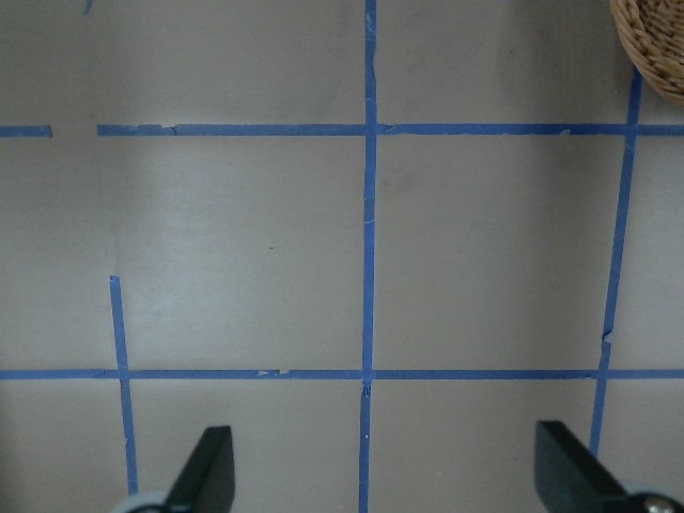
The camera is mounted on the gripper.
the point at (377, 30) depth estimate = 17.0 in
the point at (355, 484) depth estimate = 20.8 in
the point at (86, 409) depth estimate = 20.1 in
